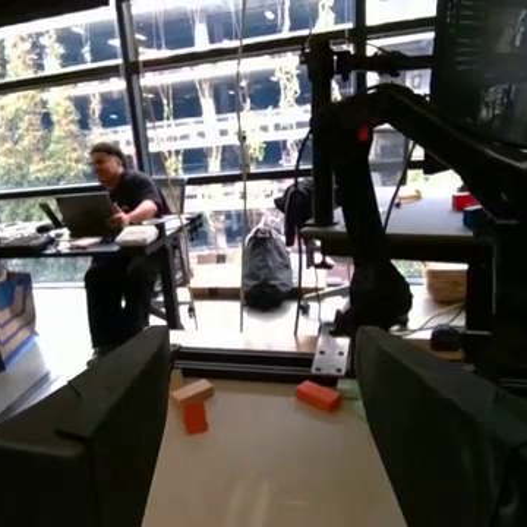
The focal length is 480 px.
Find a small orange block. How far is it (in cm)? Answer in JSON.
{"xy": [312, 394], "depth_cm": 66.6}
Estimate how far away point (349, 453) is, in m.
0.57
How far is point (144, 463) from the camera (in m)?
0.08
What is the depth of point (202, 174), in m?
3.39
